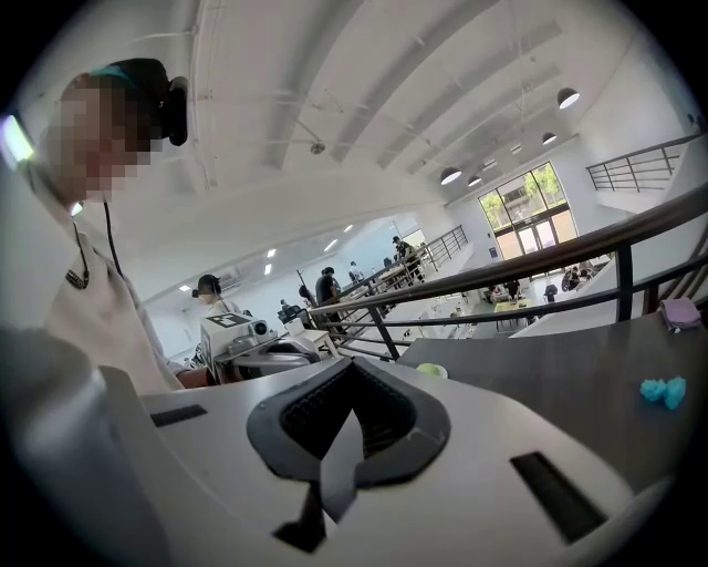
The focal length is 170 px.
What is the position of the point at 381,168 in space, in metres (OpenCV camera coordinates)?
(0.737, -2.952, 4.056)

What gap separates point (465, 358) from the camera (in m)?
0.556

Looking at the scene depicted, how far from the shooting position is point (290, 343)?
20.4 centimetres

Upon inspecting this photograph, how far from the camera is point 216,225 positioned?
206.9 centimetres

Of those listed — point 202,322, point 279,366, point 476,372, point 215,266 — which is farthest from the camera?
point 215,266

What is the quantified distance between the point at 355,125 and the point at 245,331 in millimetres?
3823

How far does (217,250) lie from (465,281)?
2864mm

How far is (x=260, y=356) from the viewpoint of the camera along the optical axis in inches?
6.70

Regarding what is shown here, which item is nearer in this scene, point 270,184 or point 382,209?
point 270,184

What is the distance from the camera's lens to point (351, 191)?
3526 mm

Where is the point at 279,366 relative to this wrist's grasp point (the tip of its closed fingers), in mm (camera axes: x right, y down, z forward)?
(-68, 36, 42)

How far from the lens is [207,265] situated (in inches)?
75.24

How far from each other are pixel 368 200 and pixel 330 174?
1.074 meters

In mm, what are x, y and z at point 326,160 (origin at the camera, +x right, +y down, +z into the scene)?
(-592, -2557, 3184)

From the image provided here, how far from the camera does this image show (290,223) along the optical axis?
8.900 ft

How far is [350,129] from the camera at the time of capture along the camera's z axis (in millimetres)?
2665

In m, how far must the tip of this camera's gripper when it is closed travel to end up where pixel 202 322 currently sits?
0.226

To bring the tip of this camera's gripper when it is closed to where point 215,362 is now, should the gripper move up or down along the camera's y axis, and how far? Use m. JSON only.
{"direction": "down", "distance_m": 0.051}

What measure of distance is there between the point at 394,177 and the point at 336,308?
4.357m

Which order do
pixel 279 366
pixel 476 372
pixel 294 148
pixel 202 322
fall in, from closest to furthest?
1. pixel 279 366
2. pixel 202 322
3. pixel 476 372
4. pixel 294 148

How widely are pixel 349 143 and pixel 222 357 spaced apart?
154.68 inches

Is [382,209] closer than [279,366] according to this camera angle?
No

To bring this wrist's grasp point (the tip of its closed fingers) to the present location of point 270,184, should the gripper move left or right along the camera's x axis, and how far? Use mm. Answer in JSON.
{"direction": "left", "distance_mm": 1512}

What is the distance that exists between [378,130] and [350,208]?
183.5 cm

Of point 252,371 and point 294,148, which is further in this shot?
point 294,148

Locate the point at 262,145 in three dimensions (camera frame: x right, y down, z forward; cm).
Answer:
(-147.0, -212.0, 207.4)

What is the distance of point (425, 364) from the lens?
22.24 inches
